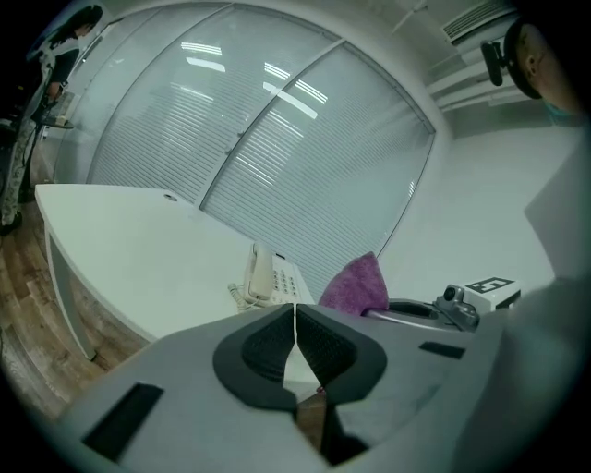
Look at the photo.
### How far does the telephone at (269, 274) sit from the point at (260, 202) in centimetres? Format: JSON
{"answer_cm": 48.0}

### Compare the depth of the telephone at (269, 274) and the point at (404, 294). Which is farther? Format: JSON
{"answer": "point at (404, 294)"}

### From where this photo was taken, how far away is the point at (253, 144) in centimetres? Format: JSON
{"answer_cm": 62.6}

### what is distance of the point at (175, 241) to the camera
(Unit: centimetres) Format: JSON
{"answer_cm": 30.4}

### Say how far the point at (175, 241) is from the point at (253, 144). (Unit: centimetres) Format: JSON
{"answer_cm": 58.9}

